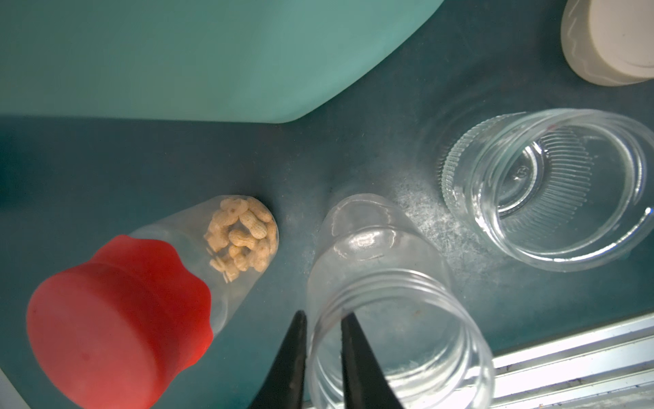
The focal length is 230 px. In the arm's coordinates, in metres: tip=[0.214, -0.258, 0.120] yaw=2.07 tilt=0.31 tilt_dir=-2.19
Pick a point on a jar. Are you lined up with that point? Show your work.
Jar: at (546, 182)
Going straight down, the gripper lands at: (340, 232)
Gap right in the image ≈ 0.147 m
Gap up in the image ≈ 0.045 m
Image right, in the arm's axes = (cos(yaw), sin(yaw)) = (cos(2.07), sin(2.07)) = (-0.479, 0.878)
Image up, in the arm's axes = (-sin(yaw), cos(yaw)) = (-0.878, -0.479)
Move = gap right × image right + gap up × image up = 0.147 × (-0.479, 0.878) + 0.045 × (-0.878, -0.479) = (-0.110, 0.108) m
Target = tip + move = (0.214, -0.258) + (-0.110, 0.108) = (0.104, -0.150) m
Distance to move = √((-0.110)² + 0.108²) = 0.154 m
Lined up (within 0.02 m)? 0.154 ≥ 0.02, so no
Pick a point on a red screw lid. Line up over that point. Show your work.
Red screw lid: at (119, 328)
Going straight down, the gripper lands at: (340, 232)
Gap right in the image ≈ -0.073 m
Gap up in the image ≈ 0.008 m, ignoring height (the point only appears below the landing spot because of the viewpoint)
Image right, in the arm's axes = (cos(yaw), sin(yaw)) = (cos(2.07), sin(2.07)) = (-0.479, 0.878)
Image up, in the arm's axes = (-sin(yaw), cos(yaw)) = (-0.878, -0.479)
Move = gap right × image right + gap up × image up = -0.073 × (-0.479, 0.878) + 0.008 × (-0.878, -0.479) = (0.028, -0.068) m
Target = tip + move = (0.214, -0.258) + (0.028, -0.068) = (0.242, -0.326) m
Distance to move = √(0.028² + (-0.068)²) = 0.074 m
Already lined up (within 0.02 m)? 0.074 ≥ 0.02, so no
